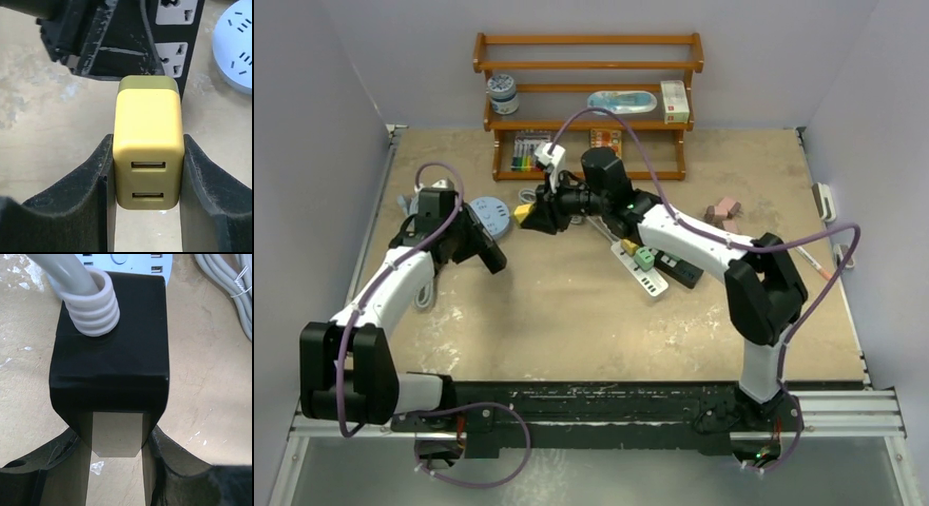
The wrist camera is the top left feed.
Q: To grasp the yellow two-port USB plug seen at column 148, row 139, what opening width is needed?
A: approximately 25 millimetres
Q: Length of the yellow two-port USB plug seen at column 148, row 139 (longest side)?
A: approximately 55 millimetres
